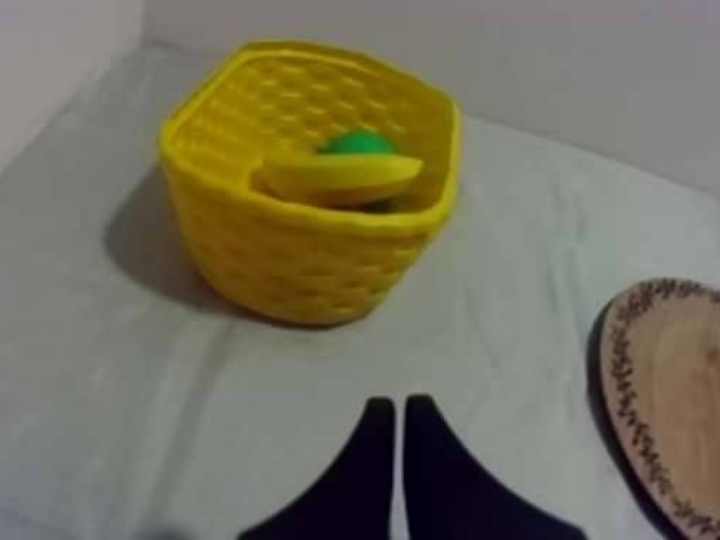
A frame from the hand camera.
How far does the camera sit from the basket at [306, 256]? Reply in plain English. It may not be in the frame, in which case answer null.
34.1cm or so.
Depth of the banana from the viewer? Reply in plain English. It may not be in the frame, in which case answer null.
Looks like 40.2cm.
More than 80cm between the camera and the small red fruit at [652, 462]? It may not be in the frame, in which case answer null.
null
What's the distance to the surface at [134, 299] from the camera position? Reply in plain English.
38.6cm or so.
